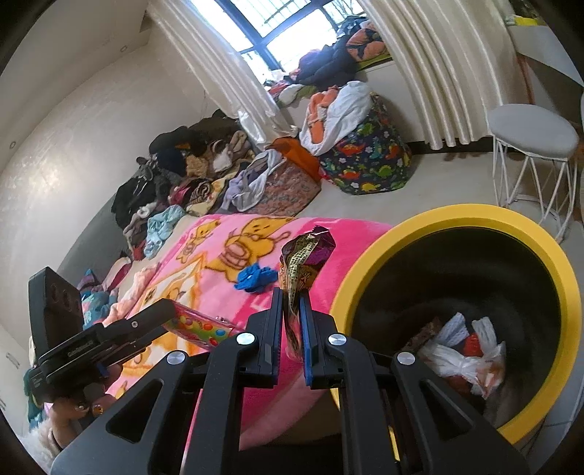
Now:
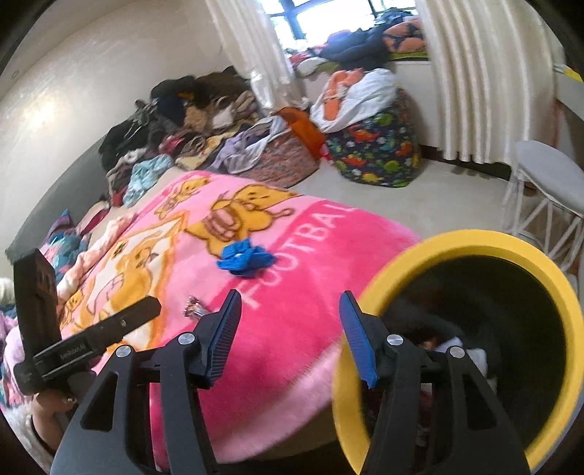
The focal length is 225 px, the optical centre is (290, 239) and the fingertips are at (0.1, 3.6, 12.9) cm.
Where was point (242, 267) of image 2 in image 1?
[254, 284]
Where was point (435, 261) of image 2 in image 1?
[401, 246]
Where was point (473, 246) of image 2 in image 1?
[437, 222]
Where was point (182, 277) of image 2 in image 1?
[209, 304]
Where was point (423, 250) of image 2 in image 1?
[388, 239]
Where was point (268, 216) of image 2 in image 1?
[271, 242]
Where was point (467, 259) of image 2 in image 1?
[434, 236]
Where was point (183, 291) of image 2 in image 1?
[211, 314]
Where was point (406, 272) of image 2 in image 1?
[374, 263]
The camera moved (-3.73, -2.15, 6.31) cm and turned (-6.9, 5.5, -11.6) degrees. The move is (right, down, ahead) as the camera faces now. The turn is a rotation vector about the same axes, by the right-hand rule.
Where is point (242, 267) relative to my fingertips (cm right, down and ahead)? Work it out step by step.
Match in image 1: (254, 284)
Lens distortion: small
With the camera's turn undone = (254, 284) rotated by (6.9, -5.5, 11.6) degrees = (227, 247)
Shift in y = 247 - 267 = -20 px
Pixels from centre = 247 - 239 = 8 px
Depth = (focal length * move down - pixels from centre * move ahead) / shift = (225 * (-2.15) - 8 * 6.31) / (-20) = (-483.75 - 50.48) / (-20) = -534.23 / (-20) = 26.7 cm
Right of the camera = (x - centre x) * depth / focal length = (242 - 290) * 26.7 / 225 = -5.7 cm
Down from the camera = (y - centre y) * depth / focal length = (267 - 239) * 26.7 / 225 = 3.3 cm
Offset = (right, down, depth) - fingertips = (-5.7, 3.3, 26.7) - (0.1, 3.6, 12.9) = (-5.8, -0.3, 13.8) cm
Is that point where the fingertips would close? no
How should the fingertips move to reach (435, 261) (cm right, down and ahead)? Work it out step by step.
Match in image 1: (401, 246)
Lens distortion: too large to triangulate
Depth by eye ≈ 19.5 cm
Right of the camera ≈ 14.9 cm
Down from the camera ≈ 2.2 cm
Offset = (right, down, depth) - fingertips = (14.9, 2.2, 19.5) - (0.1, 3.6, 12.9) = (14.8, -1.4, 6.6) cm
Is that point where the fingertips would close? no
